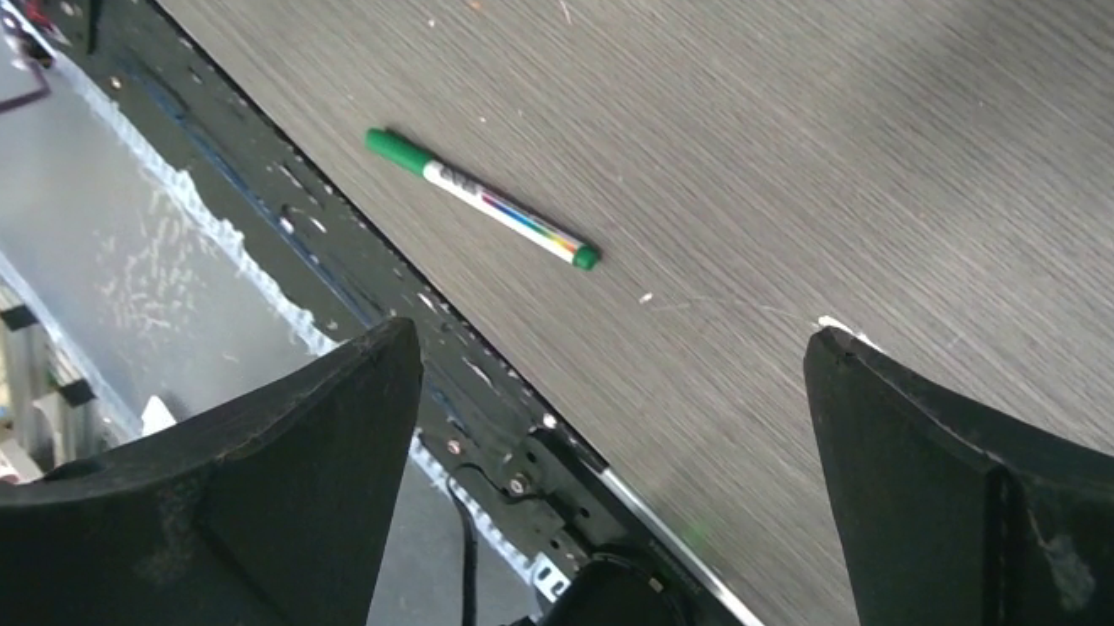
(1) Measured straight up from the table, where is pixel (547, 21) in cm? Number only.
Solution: 0.0
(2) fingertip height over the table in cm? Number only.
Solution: 13.8
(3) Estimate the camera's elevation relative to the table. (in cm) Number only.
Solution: 24.6
